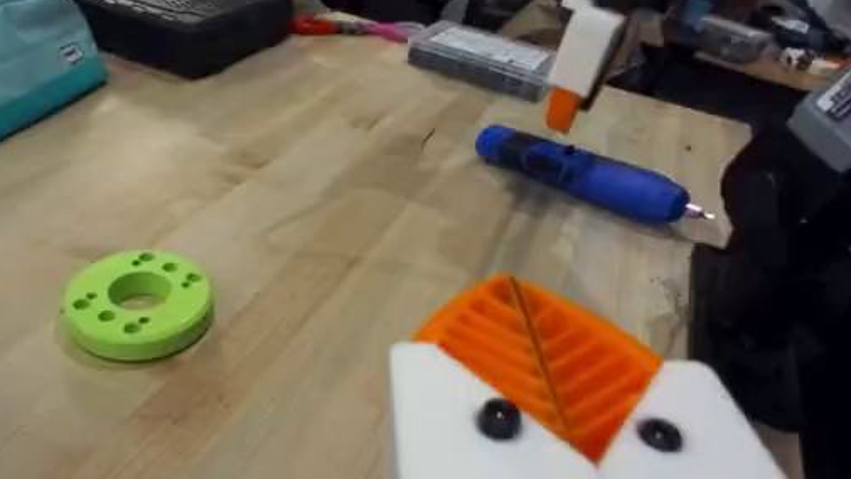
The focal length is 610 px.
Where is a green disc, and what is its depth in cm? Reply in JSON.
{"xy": [137, 306], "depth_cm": 40.0}
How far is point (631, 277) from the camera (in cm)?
50.8
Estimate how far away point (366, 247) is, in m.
0.491
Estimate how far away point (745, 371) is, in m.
0.410
